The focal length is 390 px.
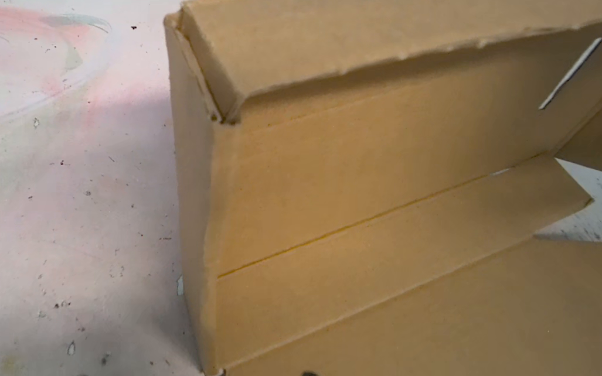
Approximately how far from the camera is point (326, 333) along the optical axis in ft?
0.681

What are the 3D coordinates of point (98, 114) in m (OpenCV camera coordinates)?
(-0.134, -0.045, 0.237)

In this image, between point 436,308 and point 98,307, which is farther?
point 436,308

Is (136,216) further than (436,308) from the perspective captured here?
No

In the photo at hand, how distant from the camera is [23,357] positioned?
152 mm

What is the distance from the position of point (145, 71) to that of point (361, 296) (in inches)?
7.93

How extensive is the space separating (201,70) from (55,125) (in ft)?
0.632

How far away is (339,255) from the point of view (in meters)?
0.232

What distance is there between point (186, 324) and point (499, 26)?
0.526ft

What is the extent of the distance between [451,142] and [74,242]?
0.204 meters

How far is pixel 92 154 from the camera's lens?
0.219m

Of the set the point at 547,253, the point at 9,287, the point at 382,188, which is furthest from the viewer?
the point at 547,253

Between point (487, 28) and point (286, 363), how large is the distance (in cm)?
14.9

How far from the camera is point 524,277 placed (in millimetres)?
270

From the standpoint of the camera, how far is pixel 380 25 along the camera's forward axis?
9.9cm

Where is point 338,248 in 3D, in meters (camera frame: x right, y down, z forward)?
(0.017, 0.031, 0.234)

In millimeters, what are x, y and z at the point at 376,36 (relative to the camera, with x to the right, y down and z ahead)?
(16, -32, 96)

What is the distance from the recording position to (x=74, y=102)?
236 millimetres

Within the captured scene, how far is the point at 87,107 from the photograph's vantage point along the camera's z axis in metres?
0.237

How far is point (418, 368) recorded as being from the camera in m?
0.215

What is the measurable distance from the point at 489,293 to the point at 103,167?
227 mm

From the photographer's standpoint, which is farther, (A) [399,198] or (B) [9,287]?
(A) [399,198]

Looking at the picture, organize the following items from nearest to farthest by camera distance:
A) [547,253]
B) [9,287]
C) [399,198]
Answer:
1. [9,287]
2. [399,198]
3. [547,253]
